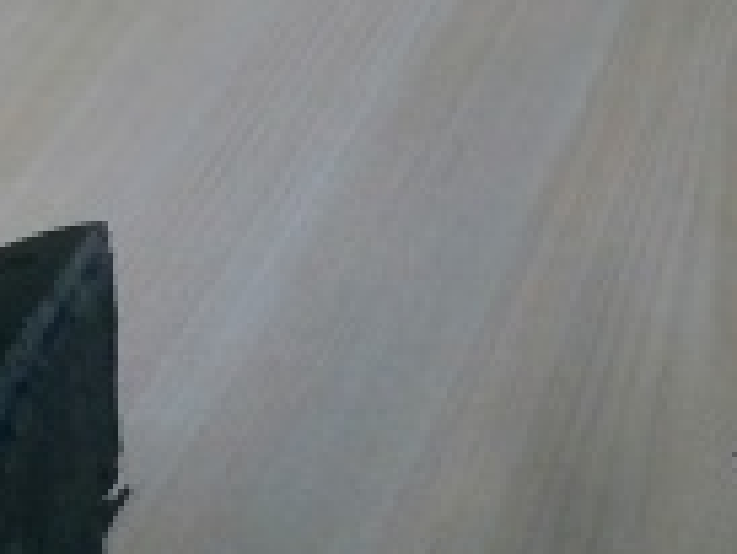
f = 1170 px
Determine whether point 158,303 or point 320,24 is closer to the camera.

point 158,303

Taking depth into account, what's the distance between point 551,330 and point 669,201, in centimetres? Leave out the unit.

3.1

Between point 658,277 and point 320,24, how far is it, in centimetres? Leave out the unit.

7.7

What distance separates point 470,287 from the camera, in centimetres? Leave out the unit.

17.8

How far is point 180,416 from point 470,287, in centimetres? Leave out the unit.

4.8

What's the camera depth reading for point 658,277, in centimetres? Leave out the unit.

17.9

